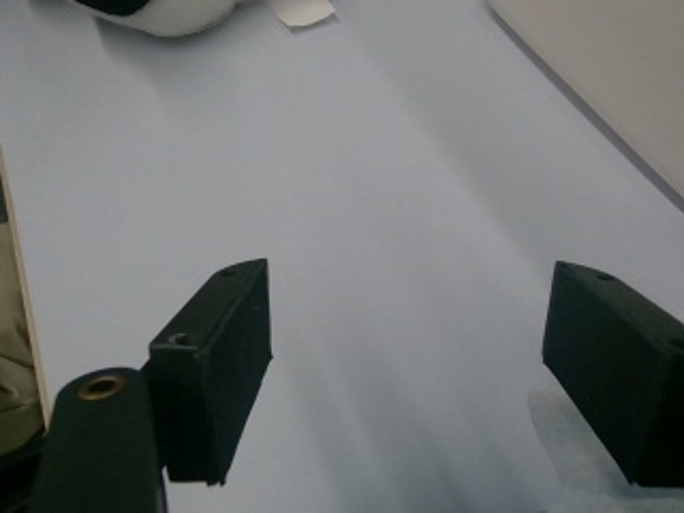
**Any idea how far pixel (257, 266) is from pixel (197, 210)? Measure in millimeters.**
Around 159 mm, point to point.

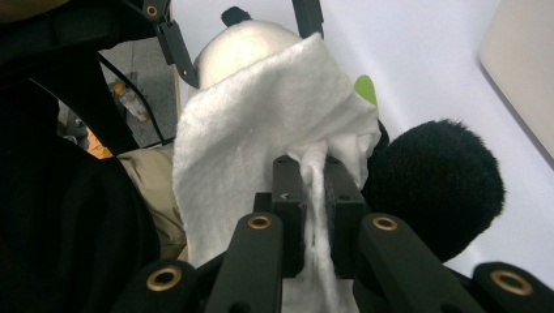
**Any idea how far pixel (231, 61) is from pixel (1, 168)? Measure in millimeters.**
Around 275 mm, point to point.

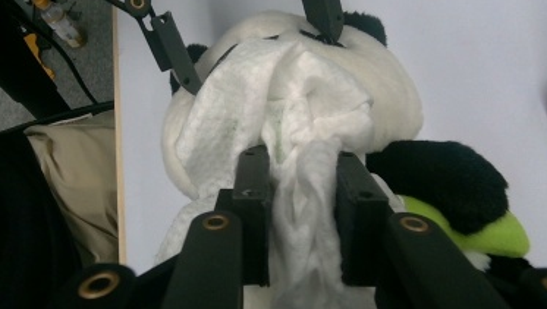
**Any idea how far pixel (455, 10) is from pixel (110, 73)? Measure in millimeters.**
Around 1063 mm, point to point.

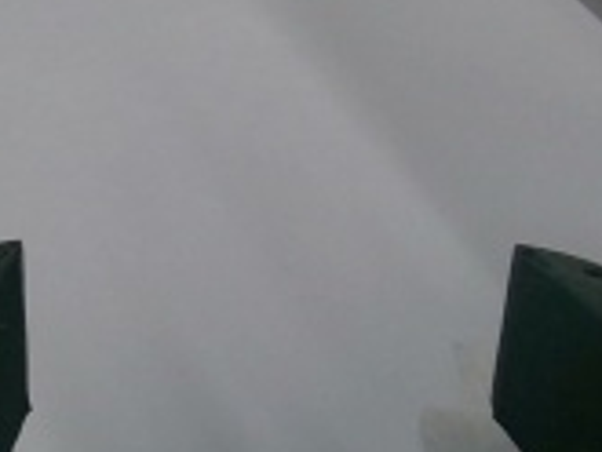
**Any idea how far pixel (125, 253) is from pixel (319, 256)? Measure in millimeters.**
Around 51 mm, point to point.

